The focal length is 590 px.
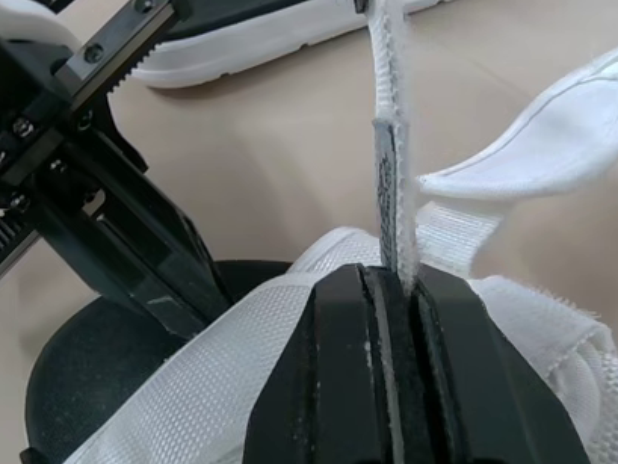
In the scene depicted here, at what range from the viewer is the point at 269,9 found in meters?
0.283

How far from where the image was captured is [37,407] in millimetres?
155

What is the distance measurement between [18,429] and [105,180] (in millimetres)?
76

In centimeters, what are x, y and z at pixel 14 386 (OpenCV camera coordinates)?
(-8.9, 4.7, 18.1)

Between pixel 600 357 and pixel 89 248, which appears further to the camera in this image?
pixel 89 248

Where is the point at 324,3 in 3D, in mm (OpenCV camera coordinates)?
(8, -112, 286)

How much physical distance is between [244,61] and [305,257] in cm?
16.6

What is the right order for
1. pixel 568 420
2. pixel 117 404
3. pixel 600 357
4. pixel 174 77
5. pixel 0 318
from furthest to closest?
pixel 174 77
pixel 0 318
pixel 117 404
pixel 600 357
pixel 568 420

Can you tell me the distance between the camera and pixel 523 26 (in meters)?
0.293

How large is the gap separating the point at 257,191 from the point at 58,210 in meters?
0.084

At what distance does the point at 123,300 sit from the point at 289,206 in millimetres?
83

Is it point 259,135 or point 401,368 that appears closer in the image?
point 401,368

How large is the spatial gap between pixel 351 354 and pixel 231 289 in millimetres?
112

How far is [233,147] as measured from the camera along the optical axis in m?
0.255

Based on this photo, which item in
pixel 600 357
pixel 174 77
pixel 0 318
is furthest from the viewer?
pixel 174 77

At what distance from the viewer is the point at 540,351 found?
103mm

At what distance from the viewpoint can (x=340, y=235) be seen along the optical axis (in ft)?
0.517

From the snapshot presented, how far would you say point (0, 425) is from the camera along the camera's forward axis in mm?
172

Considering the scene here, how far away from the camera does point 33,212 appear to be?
0.536ft

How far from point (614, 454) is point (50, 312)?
17.4 cm

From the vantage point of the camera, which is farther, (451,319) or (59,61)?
(59,61)

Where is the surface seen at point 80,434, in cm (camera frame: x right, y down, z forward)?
(-5.7, 5.1, 15.0)

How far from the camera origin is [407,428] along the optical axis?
61mm
